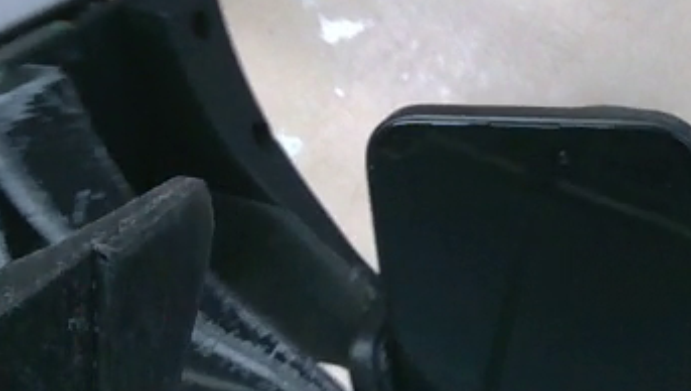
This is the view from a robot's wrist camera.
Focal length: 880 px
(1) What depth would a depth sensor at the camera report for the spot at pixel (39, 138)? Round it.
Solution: Around 18 cm.
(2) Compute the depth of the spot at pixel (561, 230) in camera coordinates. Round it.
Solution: Around 17 cm.
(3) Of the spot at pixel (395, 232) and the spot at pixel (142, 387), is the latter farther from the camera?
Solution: No.
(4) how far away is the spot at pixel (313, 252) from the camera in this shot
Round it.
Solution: Around 22 cm.
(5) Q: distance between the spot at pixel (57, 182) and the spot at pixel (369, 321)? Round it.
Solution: Around 8 cm.
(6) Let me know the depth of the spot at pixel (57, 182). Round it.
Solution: Around 18 cm.
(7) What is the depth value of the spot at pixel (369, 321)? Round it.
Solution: Around 21 cm.
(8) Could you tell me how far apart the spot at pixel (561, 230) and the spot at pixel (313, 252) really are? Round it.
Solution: Around 7 cm.
